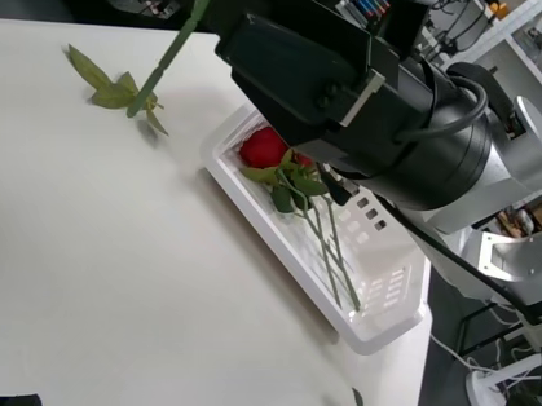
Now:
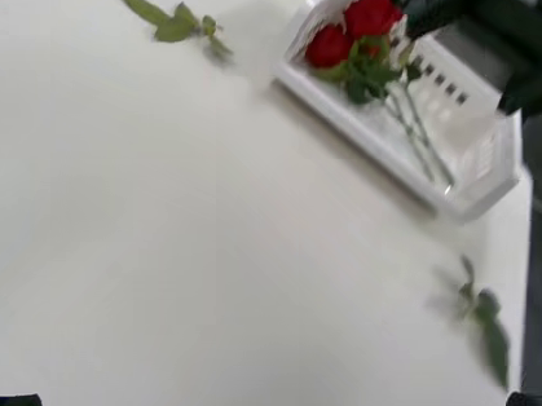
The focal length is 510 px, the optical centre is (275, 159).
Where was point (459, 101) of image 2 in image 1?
[379, 226]
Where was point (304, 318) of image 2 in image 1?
out of view
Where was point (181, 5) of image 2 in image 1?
[126, 75]
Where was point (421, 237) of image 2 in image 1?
[317, 361]
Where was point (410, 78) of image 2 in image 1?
[335, 196]
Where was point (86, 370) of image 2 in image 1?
out of view
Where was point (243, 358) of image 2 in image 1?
out of view
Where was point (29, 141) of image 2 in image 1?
out of view
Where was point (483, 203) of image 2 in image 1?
[384, 336]
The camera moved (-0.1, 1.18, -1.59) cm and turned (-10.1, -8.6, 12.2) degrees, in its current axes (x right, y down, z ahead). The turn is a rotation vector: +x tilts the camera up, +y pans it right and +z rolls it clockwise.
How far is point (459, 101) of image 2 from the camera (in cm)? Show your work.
In image 1: (379, 226)
Lens distortion: small
With the camera's turn undone = (379, 226) rotated by (10.1, 8.6, -12.2) degrees = (464, 104)
Disparity in x = 464 - 459 = 5 px, too small to triangulate
Depth ~ 88.0 cm
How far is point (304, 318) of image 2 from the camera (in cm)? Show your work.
In image 1: out of view, so can't triangulate
Depth ~ 47.9 cm
